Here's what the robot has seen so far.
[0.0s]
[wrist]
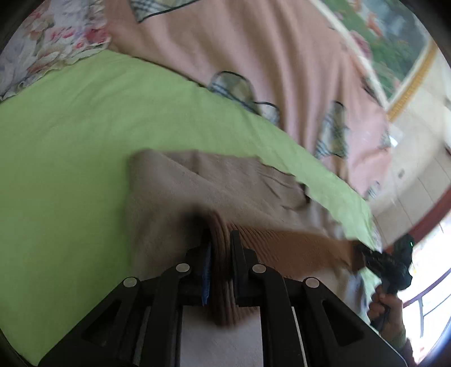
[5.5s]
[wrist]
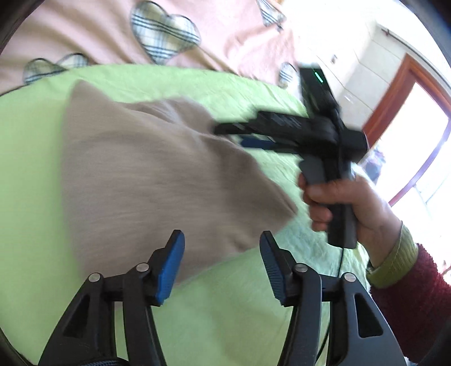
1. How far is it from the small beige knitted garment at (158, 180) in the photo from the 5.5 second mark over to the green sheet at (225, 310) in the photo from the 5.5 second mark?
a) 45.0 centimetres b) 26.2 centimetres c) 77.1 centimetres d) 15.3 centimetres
d
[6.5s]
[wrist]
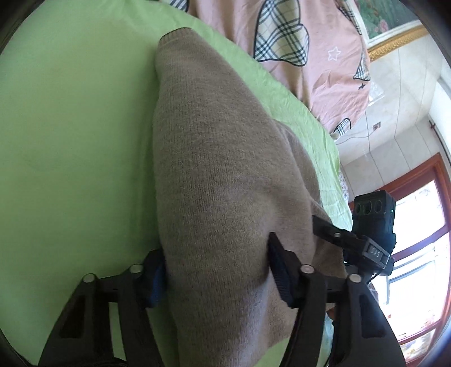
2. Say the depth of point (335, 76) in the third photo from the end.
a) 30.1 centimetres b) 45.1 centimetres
a
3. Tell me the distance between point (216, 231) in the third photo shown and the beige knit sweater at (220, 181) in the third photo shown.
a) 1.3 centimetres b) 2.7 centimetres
b
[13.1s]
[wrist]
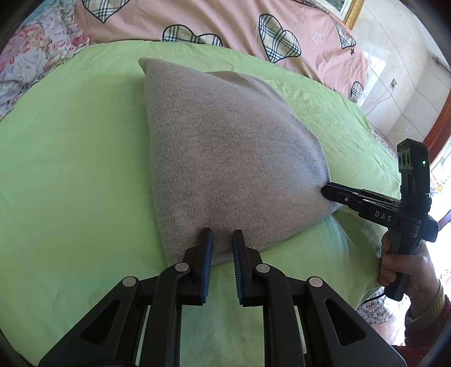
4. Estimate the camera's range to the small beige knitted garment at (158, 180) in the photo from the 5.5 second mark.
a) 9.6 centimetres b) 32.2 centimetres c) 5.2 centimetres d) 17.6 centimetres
d
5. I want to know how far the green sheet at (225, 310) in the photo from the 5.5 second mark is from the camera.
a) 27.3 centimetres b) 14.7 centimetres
b
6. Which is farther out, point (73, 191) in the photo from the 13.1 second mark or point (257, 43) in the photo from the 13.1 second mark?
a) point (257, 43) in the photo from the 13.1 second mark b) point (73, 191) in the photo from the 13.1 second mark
a
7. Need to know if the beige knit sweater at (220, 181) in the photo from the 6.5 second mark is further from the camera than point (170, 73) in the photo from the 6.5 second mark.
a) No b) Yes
a
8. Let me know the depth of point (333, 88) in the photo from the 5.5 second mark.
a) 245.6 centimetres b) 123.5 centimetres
b
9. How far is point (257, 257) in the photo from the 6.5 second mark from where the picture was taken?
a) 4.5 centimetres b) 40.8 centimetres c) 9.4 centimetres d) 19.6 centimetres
c
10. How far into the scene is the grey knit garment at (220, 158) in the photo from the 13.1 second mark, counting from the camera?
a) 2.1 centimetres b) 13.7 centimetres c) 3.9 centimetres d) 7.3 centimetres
b
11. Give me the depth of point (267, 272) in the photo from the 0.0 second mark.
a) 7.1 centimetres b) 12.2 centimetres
a
